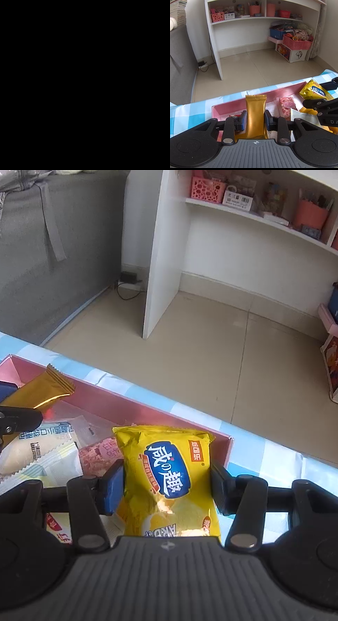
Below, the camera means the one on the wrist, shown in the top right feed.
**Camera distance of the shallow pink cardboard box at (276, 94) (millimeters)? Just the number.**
239

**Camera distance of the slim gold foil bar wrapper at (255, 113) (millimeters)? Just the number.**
144

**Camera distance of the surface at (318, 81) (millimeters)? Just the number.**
308

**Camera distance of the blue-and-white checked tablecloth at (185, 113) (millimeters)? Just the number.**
222

